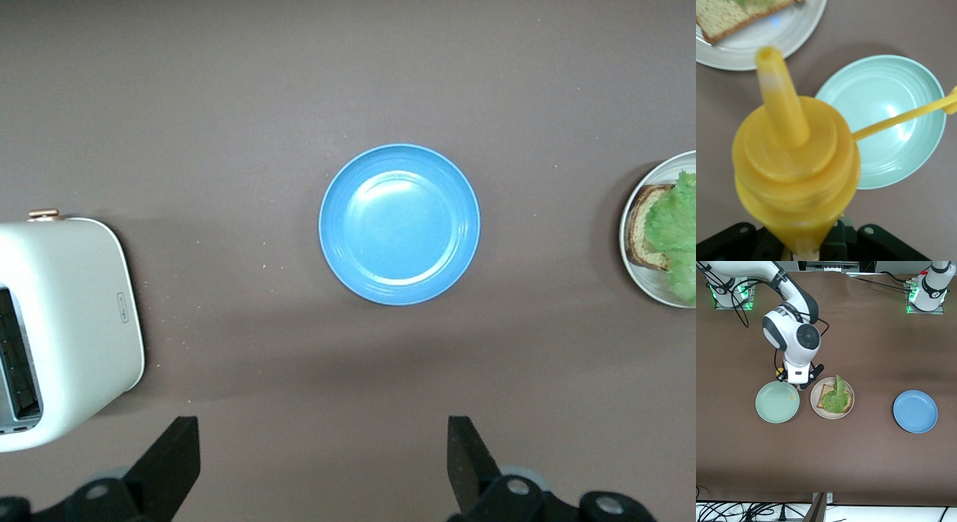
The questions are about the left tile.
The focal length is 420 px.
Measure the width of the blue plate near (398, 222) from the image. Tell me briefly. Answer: Width-wise, the blue plate near (398, 222) comes in at 200 mm.
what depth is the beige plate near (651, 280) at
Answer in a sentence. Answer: In this image, the depth of the beige plate near (651, 280) is roughly 540 mm.
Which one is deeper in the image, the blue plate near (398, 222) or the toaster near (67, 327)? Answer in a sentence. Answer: Seen from the camera, of the toaster near (67, 327) and the blue plate near (398, 222) the further one is the blue plate.
